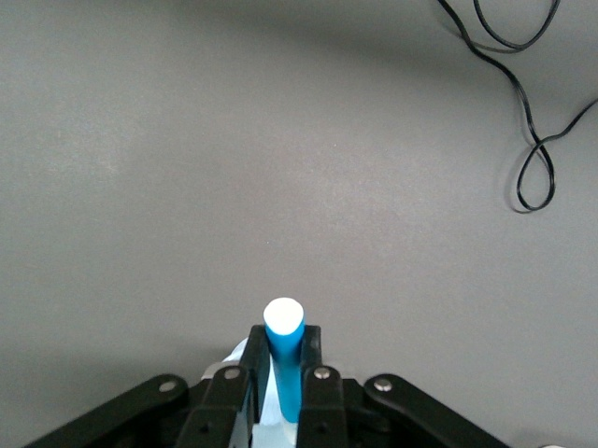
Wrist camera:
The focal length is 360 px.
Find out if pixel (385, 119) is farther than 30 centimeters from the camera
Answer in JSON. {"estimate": true}
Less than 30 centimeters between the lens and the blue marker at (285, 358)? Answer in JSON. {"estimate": true}
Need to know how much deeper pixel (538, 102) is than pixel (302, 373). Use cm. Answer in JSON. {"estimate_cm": 26.2}
